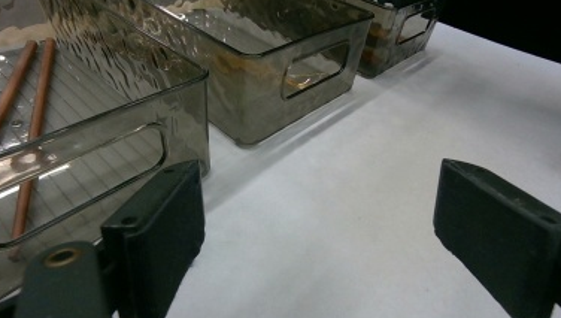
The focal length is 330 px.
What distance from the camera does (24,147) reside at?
12.5cm

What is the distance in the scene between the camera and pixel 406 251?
0.196 m

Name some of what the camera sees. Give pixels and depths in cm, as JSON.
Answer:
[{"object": "chopsticks", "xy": [38, 111], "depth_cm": 24.7}]

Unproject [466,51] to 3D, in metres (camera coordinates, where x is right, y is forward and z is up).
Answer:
(0.264, 0.445, 0.153)

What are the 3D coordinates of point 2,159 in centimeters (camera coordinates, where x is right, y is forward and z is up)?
(-10.1, 12.1, 0.0)

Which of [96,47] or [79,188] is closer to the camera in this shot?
[79,188]

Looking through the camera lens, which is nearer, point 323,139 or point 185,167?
point 185,167

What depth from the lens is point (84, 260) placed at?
0.202ft

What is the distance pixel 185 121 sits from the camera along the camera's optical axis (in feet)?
0.599

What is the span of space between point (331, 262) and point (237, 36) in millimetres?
311

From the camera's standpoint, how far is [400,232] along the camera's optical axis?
0.678 ft

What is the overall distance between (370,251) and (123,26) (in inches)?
8.72

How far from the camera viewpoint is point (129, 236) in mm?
64

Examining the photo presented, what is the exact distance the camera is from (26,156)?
12.7 cm

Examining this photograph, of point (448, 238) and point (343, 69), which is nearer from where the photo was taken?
point (448, 238)

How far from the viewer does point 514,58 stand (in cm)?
44.5

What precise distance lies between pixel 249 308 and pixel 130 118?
0.109 metres

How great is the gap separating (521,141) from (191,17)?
0.405 meters
